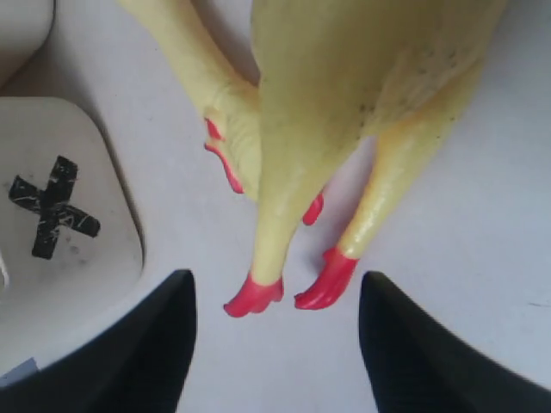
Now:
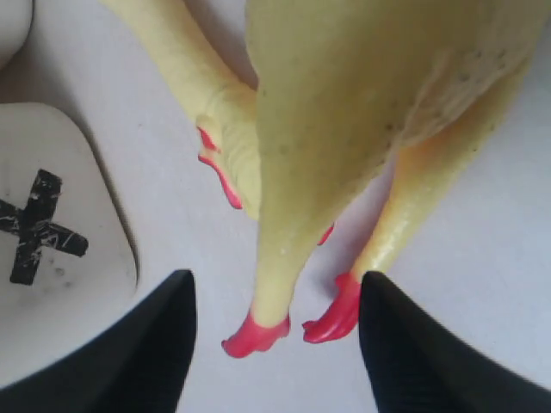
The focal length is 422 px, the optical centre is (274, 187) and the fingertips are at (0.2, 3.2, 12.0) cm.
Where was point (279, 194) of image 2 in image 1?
[276, 165]
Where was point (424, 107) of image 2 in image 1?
[391, 93]
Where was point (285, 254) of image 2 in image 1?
[280, 215]
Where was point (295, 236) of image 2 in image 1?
[289, 200]
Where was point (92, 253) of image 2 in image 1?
[104, 235]
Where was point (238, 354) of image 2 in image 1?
[237, 313]
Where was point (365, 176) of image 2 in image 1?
[346, 148]
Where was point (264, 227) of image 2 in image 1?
[262, 197]
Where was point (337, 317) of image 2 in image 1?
[323, 287]
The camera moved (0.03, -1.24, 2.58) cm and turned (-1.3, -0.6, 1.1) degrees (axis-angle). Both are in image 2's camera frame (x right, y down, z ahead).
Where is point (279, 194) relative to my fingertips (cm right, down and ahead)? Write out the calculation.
Match in image 1: (276, 165)
Lens distortion: small
With the camera's turn undone = (276, 165) rotated by (1.3, 0.6, -1.1) degrees = (280, 155)
Shift in y = 155 - 194 = -39 px
Pixels from centre = 155 - 187 = -32 px
Depth = (focal length * move down - pixels from centre * move ahead) / shift = (422 * (-1.24) - (-32) * 2.58) / (-39) = (-523.28 - (-82.56)) / (-39) = -440.72 / (-39) = 11.3 cm
Right of the camera = (x - centre x) * depth / focal length = (279 - 274) * 11.3 / 422 = 0.1 cm
Down from the camera = (y - centre y) * depth / focal length = (194 - 187) * 11.3 / 422 = 0.2 cm
Offset = (right, down, depth) - fingertips = (0.1, 0.2, 11.3) - (0.2, 3.2, 12.0) = (-0.1, -3.0, -0.7) cm
Between the fingers? no
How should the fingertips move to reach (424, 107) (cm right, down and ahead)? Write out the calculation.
Match in image 1: (391, 93)
Lens distortion: small
With the camera's turn undone = (391, 93) rotated by (1.3, 0.6, -1.1) degrees = (394, 80)
Shift in x = 394 - 424 = -30 px
Pixels from centre = 394 - 274 = 120 px
Depth = (focal length * move right - pixels from centre * move ahead) / shift = (422 * 0.03 - 120 * 2.58) / (-30) = (12.66 - 309.6) / (-30) = -296.94 / (-30) = 9.9 cm
Right of the camera = (x - centre x) * depth / focal length = (424 - 274) * 9.9 / 422 = 3.5 cm
Down from the camera = (y - centre y) * depth / focal length = (107 - 187) * 9.9 / 422 = -1.9 cm
Offset = (right, down, depth) - fingertips = (3.5, -1.9, 9.9) - (0.2, 3.2, 12.0) = (3.3, -5.1, -2.1) cm
Between the fingers? no
